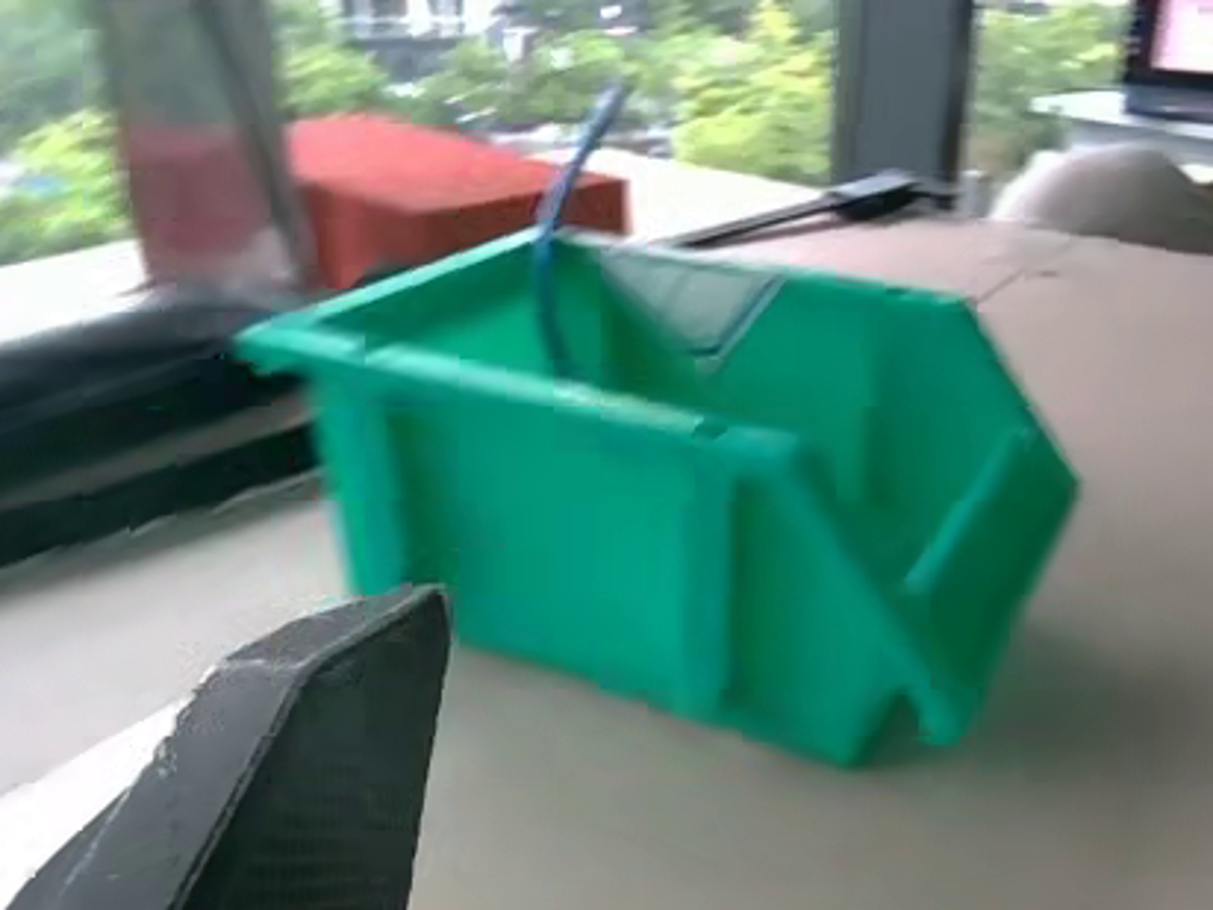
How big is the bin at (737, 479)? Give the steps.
Physical size ≈ 20.7 cm
Edges: (260, 324), (1038, 577)
Size in pixels = sqrt((1038 - 260)^2 + (577 - 324)^2) = 818 px
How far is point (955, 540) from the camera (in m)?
0.267
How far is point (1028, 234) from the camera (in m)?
0.792
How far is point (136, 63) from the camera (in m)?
0.461
